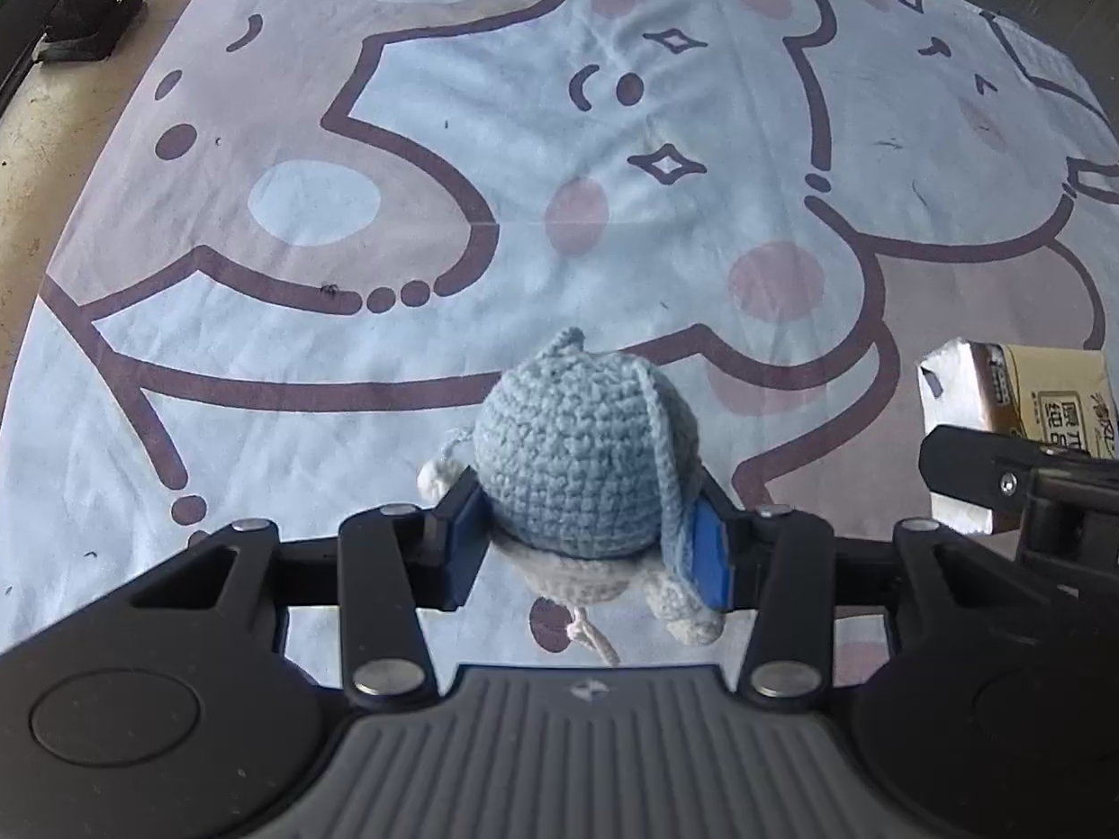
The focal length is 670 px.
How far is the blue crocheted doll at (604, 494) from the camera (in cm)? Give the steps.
Physical size ≈ 5.3 cm
Edges: (493, 388), (689, 575)
Size in pixels = √((689 - 493)² + (575 - 388)²) = 271 px
Distance from the camera = focal length · physical size / size in pixels = 670 · 5.3 / 271 = 13.1 cm
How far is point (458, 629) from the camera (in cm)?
21.4
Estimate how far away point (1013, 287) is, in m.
0.324
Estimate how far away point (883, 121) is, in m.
0.365
